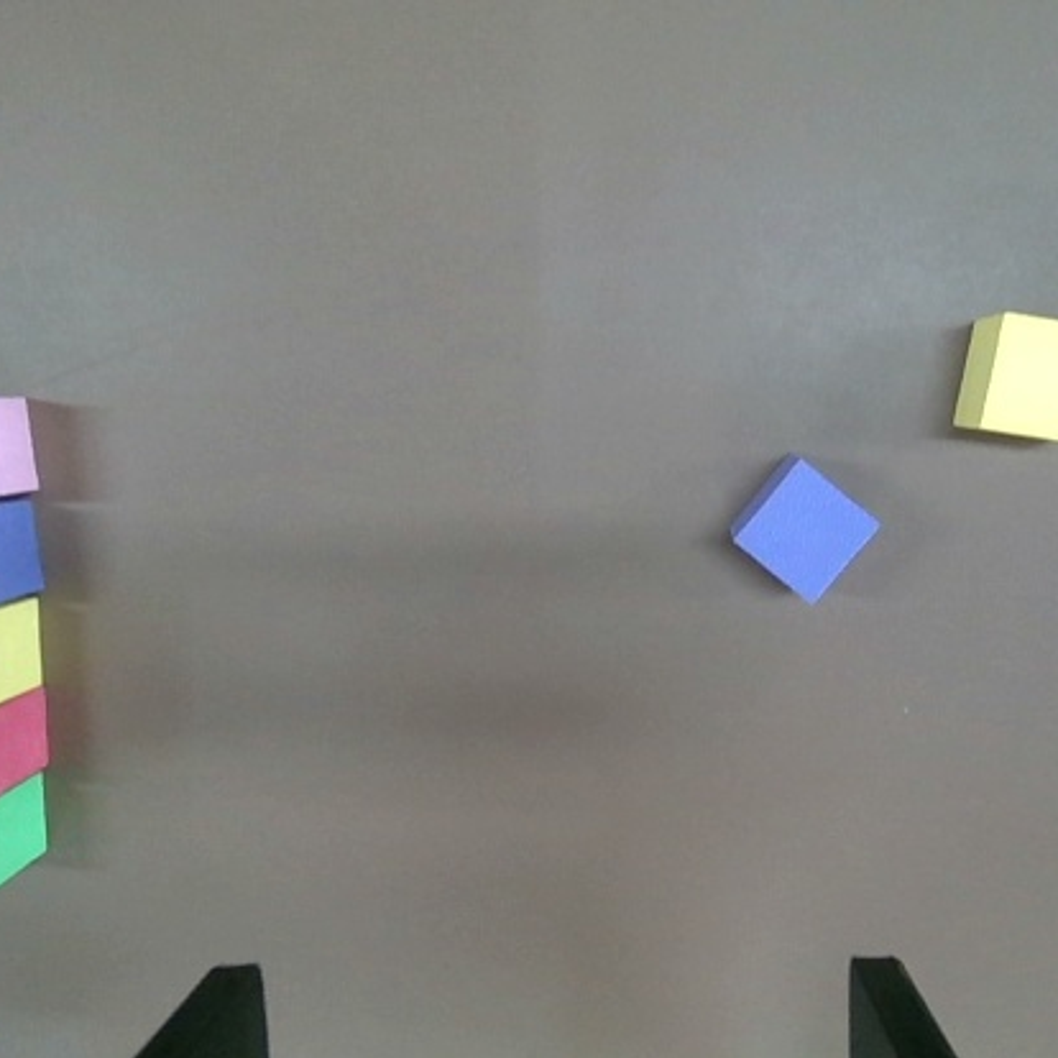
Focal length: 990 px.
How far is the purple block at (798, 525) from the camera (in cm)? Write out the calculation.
Physical size ≈ 6.4 cm
Edge pixels: (759, 492), (845, 564)
Size in pixels = sqrt((845 - 759)^2 + (564 - 492)^2) = 112 px
Depth = focal length * physical size / size in pixels = 990 * 6.4 / 112 = 56.6 cm
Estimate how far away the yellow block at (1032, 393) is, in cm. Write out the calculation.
Physical size ≈ 6.2 cm
Edge pixels: (1026, 434), (1044, 318)
Size in pixels = sqrt((1044 - 1026)^2 + (434 - 318)^2) = 117 px
Depth = focal length * physical size / size in pixels = 990 * 6.2 / 117 = 52.5 cm
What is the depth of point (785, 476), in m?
0.556
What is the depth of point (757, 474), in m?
0.614
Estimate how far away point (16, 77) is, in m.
0.591
